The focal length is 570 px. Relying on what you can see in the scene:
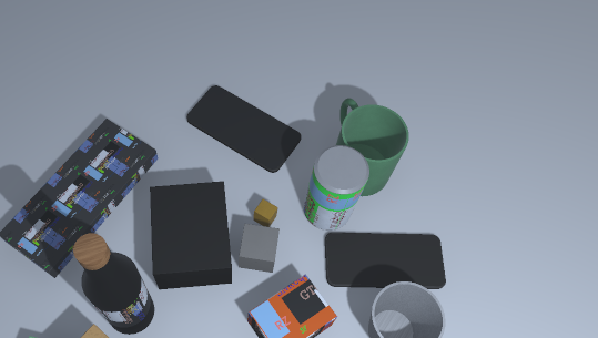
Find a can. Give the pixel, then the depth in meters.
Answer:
(335, 186), 0.678 meters

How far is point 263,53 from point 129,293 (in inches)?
18.74

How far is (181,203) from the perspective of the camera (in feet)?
2.323

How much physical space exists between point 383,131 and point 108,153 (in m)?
0.379

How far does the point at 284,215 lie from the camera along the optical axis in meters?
0.787

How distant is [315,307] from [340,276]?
0.077 metres

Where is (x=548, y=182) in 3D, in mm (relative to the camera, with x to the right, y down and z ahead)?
(350, 20, 854)

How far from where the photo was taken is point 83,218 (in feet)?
2.377

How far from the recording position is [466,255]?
2.585 feet

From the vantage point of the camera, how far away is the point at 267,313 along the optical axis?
0.672m

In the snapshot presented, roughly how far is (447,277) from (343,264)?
5.44 inches

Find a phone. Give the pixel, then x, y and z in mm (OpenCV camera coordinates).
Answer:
[383, 259], at (110, 120, 763)

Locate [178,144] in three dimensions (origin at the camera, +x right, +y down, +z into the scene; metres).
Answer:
(-0.175, -0.036, 0.822)

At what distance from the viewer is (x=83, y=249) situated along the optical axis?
49.9 centimetres

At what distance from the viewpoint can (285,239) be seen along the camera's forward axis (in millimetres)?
771

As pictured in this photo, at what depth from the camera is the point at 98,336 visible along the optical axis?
0.609 m
